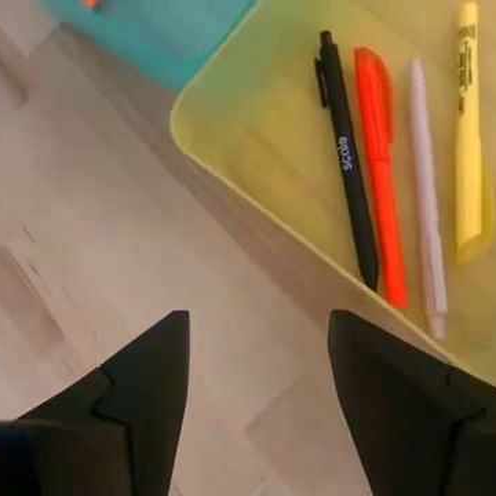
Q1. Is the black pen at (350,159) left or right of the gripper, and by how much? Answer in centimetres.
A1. right 5.5 cm

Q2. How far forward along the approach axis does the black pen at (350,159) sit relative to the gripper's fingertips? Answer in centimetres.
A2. 14.4 cm

